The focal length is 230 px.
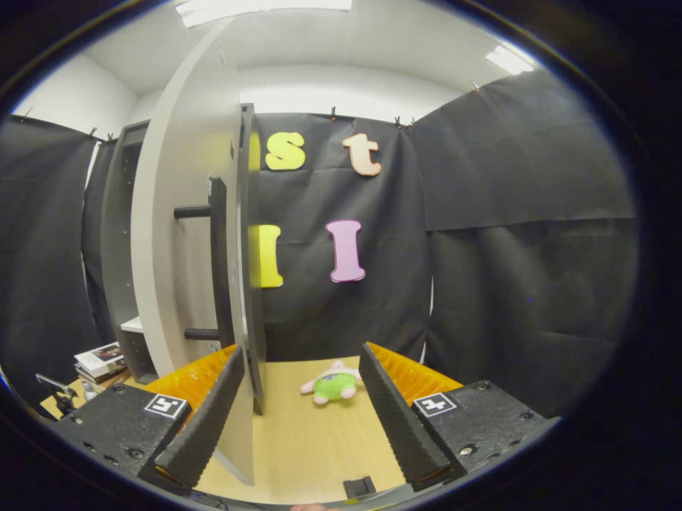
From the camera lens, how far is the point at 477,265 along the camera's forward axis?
0.799m

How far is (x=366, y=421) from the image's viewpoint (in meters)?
0.507

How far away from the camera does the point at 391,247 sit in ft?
3.263

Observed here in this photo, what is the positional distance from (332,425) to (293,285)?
649 mm

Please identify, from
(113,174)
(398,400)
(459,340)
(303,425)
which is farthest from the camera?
(459,340)

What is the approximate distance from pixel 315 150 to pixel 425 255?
753 mm

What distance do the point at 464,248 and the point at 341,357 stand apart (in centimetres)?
77.6

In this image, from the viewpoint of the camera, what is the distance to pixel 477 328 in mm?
785

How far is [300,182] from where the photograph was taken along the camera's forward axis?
0.971 meters

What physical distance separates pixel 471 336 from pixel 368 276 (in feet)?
1.833

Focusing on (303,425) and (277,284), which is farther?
(277,284)

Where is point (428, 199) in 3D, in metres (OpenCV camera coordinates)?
(0.422, -0.293, 0.996)

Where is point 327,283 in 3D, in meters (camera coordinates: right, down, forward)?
(-0.054, 0.136, 0.966)

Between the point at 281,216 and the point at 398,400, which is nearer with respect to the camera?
the point at 398,400

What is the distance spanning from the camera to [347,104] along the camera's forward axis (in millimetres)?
1001

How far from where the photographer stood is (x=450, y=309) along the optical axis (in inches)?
36.32

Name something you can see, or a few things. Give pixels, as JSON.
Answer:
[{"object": "door", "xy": [183, 255]}, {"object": "handle", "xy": [217, 263]}, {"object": "plush toy", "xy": [333, 383]}]

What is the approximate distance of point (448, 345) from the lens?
0.911 metres
